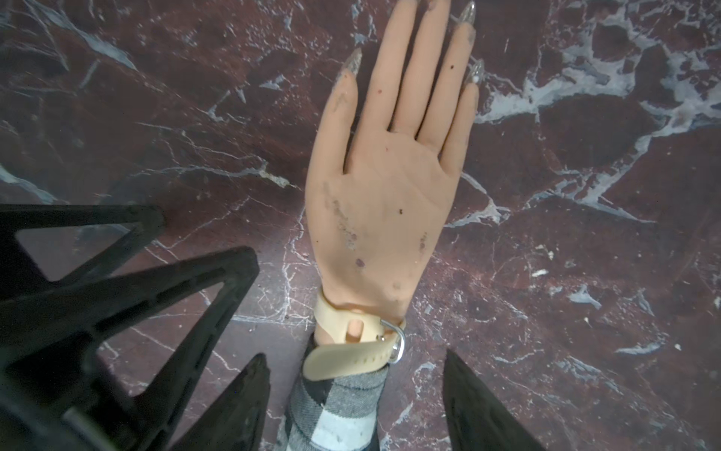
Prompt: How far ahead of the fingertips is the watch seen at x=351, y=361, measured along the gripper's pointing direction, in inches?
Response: Around 0.9 inches

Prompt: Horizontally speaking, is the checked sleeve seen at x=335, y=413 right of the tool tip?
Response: No

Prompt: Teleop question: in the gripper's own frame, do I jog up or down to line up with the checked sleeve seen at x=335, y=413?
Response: Down

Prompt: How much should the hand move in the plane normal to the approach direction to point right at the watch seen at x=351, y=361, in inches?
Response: 0.1 inches to the left, 1.1 inches down

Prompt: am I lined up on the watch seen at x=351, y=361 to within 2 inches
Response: Yes

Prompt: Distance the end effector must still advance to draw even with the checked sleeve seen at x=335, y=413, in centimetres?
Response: Around 1.9 centimetres

